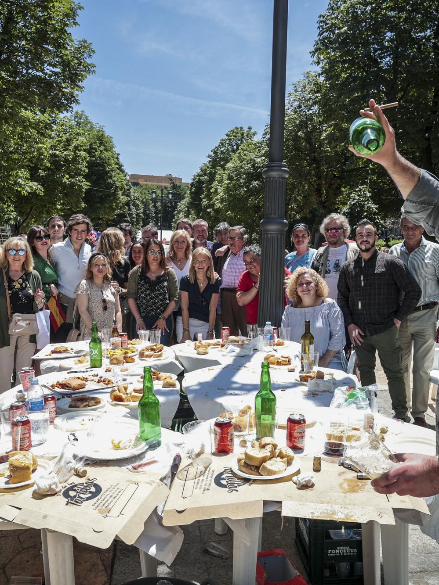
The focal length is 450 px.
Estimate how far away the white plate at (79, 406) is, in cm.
312.3
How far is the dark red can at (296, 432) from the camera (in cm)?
236.5
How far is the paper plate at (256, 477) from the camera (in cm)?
208.4
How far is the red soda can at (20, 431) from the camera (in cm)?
237.7
